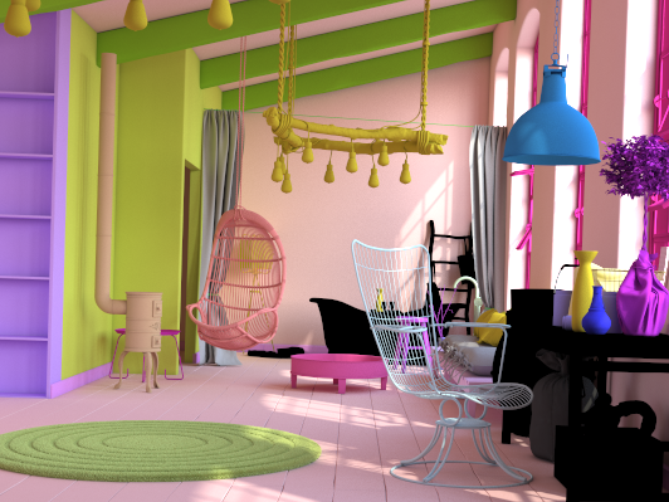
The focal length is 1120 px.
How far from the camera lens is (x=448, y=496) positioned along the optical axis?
5277 mm

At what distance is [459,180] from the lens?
1416 cm

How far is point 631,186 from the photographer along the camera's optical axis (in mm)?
5091

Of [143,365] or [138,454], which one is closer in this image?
[138,454]

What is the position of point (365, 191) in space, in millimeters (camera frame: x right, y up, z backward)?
(395, 746, -14170)

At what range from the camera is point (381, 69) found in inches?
552

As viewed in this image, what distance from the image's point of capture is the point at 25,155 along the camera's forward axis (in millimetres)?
8761

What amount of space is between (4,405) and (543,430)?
4057 mm

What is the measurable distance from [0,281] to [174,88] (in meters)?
2.89

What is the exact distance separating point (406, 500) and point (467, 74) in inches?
383

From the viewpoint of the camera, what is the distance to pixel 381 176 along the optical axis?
1417 cm

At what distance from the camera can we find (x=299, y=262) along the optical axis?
1416cm

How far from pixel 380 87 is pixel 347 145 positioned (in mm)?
4040

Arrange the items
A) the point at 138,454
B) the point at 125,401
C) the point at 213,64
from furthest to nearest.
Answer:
the point at 213,64, the point at 125,401, the point at 138,454

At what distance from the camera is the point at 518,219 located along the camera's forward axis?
1189cm

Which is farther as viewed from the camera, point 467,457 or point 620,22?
point 620,22

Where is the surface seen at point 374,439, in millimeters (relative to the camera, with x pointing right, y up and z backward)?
(252, -1197, -7031)

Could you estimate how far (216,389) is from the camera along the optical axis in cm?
973

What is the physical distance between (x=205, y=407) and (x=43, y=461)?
287 cm

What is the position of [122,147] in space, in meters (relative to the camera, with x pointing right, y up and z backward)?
(-2.03, 0.99, -10.95)

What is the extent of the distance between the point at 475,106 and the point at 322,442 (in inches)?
319

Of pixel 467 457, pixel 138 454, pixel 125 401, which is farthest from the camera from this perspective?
pixel 125 401
